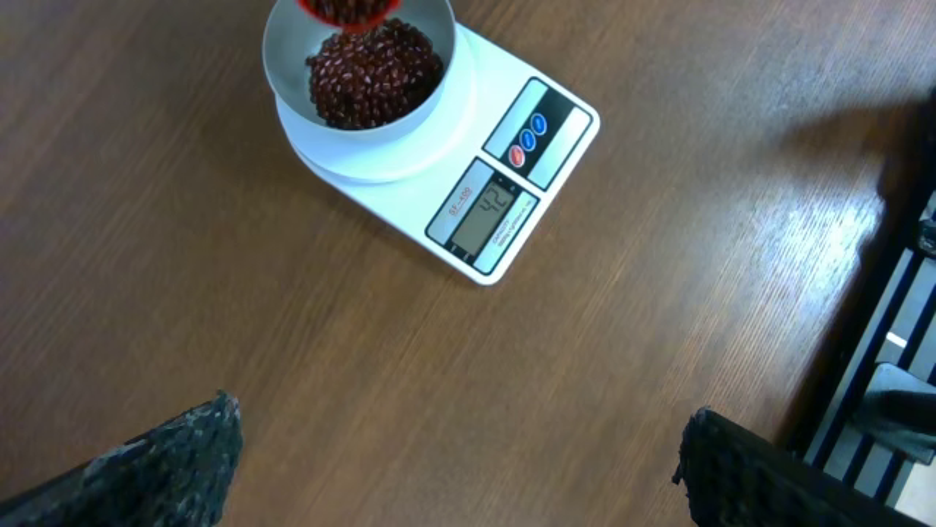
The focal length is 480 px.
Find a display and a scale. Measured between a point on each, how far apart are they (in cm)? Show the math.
Display: pixel (492, 205), depth ≈ 33.8 cm
Scale: pixel (459, 182), depth ≈ 33.7 cm
Offset in the image plane ≈ 2.8 cm
Depth offset = 33.8 - 33.7 = 0.1 cm
Straight-line distance = sqrt(offset in the image plane^2 + depth offset^2) = sqrt(2.8^2 + 0.1^2) = 2.8 cm
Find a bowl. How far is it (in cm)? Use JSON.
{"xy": [297, 34], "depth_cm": 31.6}
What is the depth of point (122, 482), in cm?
6.4
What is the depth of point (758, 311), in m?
0.336
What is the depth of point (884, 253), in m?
0.336
